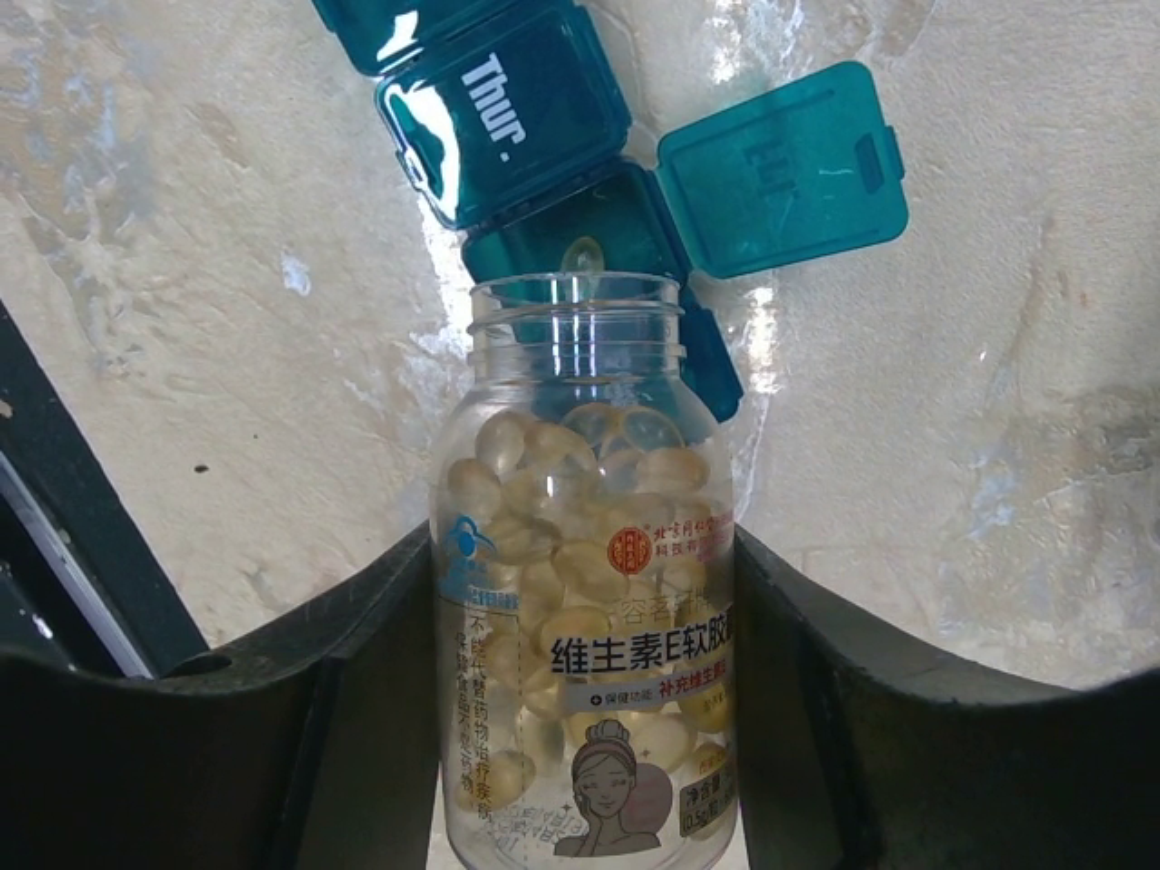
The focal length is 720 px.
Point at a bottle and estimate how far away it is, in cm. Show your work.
Pixel: (582, 488)
Edge pixels: (436, 574), (731, 570)
Size in pixels = √((731 - 436)² + (574 - 570)²) = 295 px
True size ≈ 4.5 cm
Depth = focal length × true size / size in pixels = 720 × 4.5 / 295 = 11.0 cm
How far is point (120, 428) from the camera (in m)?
0.18
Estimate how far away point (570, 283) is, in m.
0.11
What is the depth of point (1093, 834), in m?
0.04
